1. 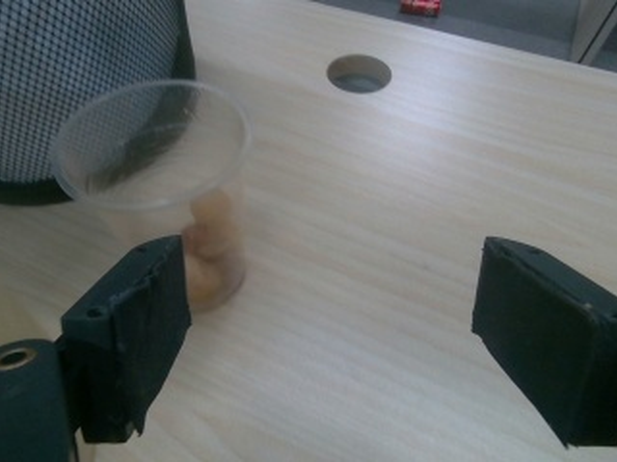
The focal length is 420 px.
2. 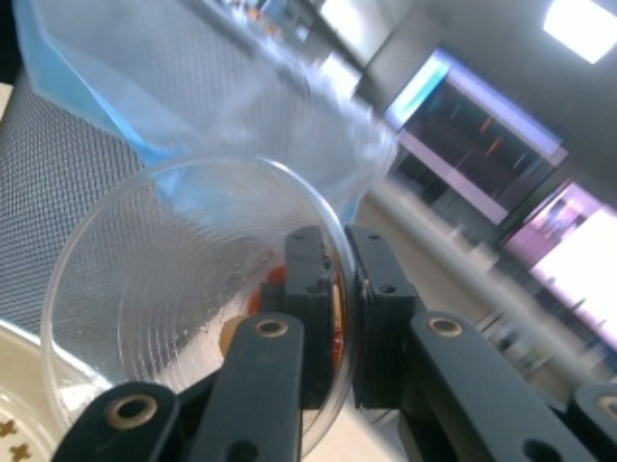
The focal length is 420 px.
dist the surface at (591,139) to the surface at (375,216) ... 147.5 cm.
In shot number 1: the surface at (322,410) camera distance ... 18.8 cm.
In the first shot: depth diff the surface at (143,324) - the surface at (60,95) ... -12.8 cm.
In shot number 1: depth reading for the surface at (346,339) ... 20.6 cm.
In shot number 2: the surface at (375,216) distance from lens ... 157.6 cm.
